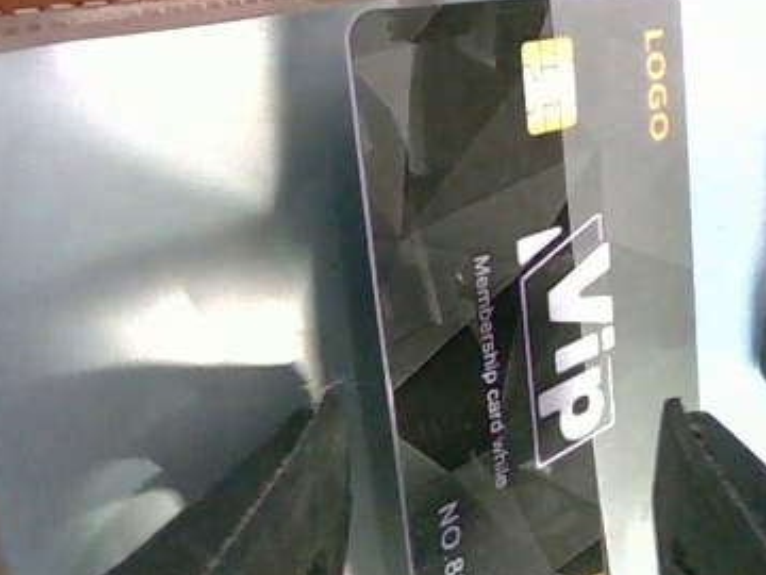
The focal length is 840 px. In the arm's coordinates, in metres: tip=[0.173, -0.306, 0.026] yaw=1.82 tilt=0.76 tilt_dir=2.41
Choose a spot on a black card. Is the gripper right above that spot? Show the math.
Black card: at (518, 201)
Where the gripper would land: (476, 439)
Gap right in the picture ≈ 0.006 m
Gap up in the picture ≈ 0.028 m
Picture right, in the arm's axes = (cos(yaw), sin(yaw)) = (cos(1.82), sin(1.82)) = (-0.247, 0.969)
Picture up, in the arm's axes = (-sin(yaw), cos(yaw)) = (-0.969, -0.247)
Move = gap right · picture right + gap up · picture up = 0.006 · (-0.247, 0.969) + 0.028 · (-0.969, -0.247) = (-0.029, -0.001) m
Goal = tip + move = (0.173, -0.306) + (-0.029, -0.001) = (0.144, -0.307) m
Length of the move = √((-0.029)² + (-0.001)²) = 0.029 m
Lined up (within 0.02 m)? 0.029 ≥ 0.02, so no
